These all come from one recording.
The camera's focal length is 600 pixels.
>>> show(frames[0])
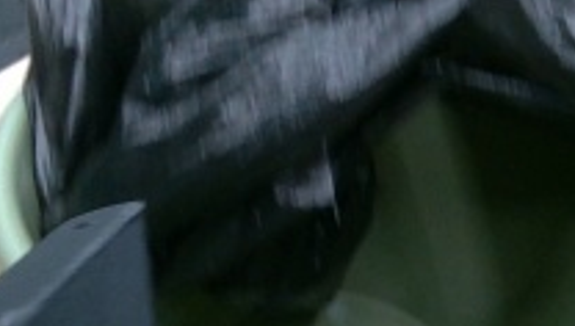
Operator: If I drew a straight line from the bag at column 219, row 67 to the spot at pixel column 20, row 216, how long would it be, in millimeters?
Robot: 66
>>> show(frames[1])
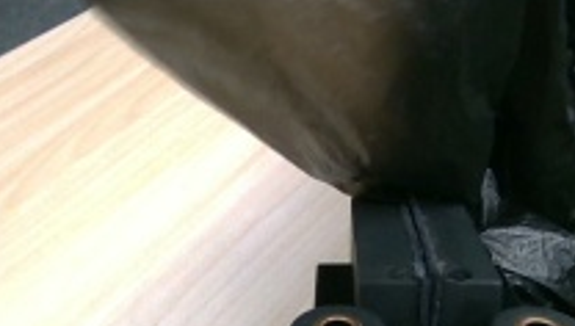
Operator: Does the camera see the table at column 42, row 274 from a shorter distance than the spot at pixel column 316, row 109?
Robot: No
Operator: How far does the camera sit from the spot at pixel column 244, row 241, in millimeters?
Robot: 347
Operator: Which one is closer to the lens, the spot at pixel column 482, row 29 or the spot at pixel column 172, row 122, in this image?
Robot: spot at pixel column 482, row 29
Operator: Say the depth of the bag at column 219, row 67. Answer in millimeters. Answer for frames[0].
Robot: 175
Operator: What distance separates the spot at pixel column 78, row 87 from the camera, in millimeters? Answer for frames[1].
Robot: 431
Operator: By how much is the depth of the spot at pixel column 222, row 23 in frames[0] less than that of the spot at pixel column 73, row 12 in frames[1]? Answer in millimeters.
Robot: 1443
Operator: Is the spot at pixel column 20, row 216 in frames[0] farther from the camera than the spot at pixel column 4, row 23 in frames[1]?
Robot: No
